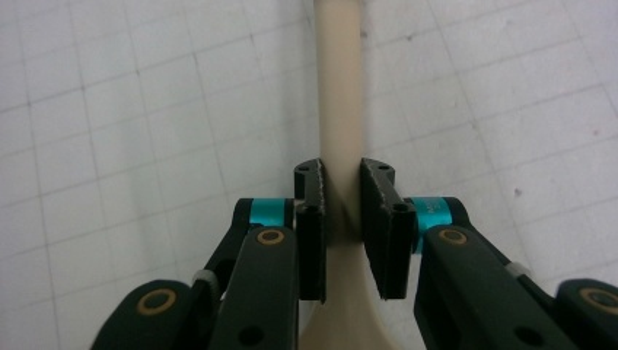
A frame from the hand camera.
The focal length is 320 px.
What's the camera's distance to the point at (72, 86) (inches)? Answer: Close to 5.1 in.
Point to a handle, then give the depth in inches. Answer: (338, 110), 3.6 in
